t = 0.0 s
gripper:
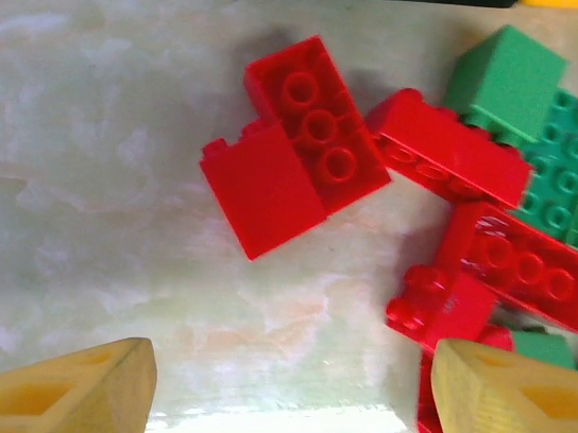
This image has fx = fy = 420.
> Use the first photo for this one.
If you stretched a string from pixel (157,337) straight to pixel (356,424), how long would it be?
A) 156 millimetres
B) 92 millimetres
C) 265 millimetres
B) 92 millimetres
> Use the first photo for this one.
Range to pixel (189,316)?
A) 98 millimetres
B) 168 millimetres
B) 168 millimetres
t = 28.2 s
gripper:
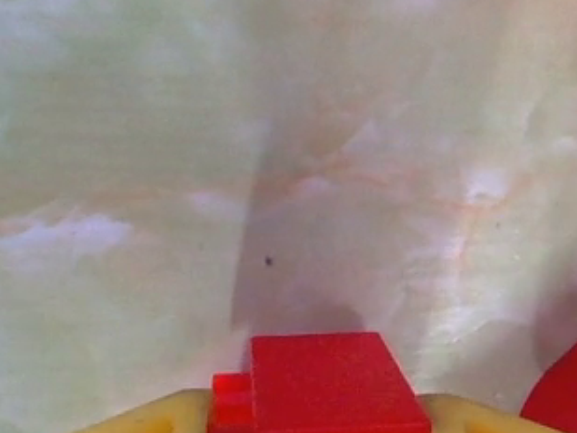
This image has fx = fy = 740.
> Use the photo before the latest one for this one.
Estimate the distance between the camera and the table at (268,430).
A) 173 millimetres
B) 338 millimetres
A) 173 millimetres
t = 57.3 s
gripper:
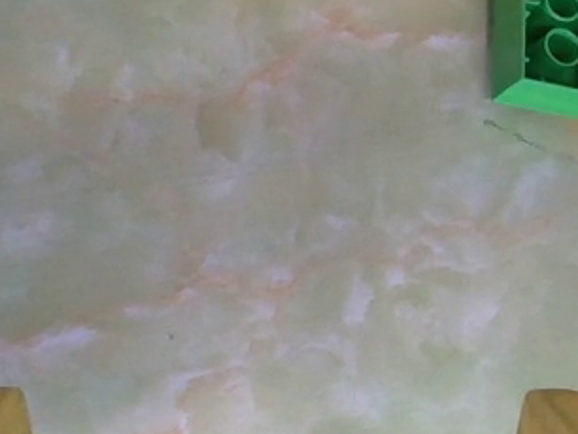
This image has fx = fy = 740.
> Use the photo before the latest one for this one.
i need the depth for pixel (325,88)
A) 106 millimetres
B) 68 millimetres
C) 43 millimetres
A) 106 millimetres
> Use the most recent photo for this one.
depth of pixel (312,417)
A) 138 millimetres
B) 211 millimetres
B) 211 millimetres
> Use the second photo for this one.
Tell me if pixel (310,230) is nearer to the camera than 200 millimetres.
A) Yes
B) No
A) Yes
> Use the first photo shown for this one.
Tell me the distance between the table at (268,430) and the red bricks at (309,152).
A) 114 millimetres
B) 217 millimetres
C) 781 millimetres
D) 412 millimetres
A) 114 millimetres
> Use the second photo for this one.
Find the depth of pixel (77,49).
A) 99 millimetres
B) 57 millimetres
A) 99 millimetres
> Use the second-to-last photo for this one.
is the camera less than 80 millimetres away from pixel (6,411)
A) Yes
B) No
B) No
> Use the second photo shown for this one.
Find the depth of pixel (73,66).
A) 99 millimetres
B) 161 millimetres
A) 99 millimetres
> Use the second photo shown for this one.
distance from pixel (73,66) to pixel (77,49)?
2 millimetres
